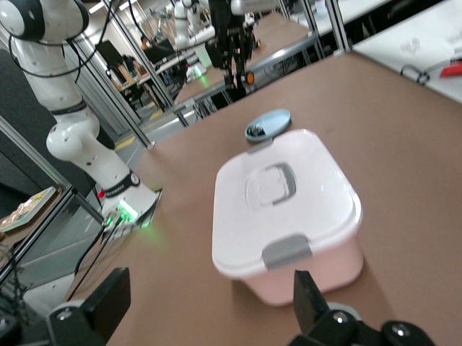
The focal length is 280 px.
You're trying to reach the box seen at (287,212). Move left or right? Looks like right.
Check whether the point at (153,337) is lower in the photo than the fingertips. Yes.
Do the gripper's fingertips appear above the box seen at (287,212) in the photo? No.
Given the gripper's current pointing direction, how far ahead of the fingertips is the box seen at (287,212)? Approximately 26.8 centimeters.
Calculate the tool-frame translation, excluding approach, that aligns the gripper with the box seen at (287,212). Move 9.8 centimeters right and 3.1 centimeters down.
